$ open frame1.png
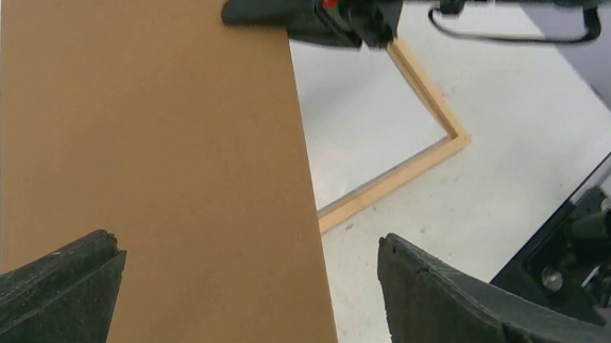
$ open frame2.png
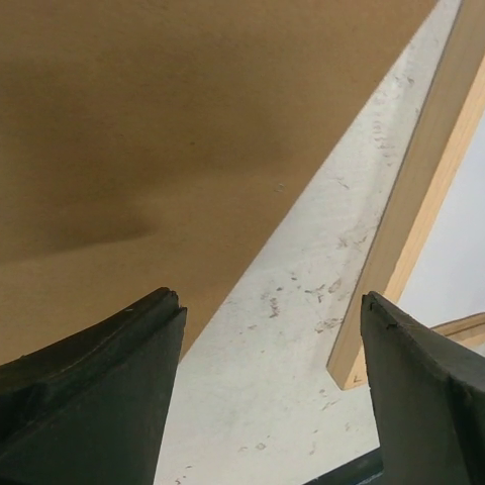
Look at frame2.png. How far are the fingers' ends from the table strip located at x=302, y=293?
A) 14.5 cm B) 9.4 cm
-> B
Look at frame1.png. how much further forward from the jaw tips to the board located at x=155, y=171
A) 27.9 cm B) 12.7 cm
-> B
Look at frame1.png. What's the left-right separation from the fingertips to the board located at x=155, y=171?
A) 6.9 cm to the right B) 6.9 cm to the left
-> B
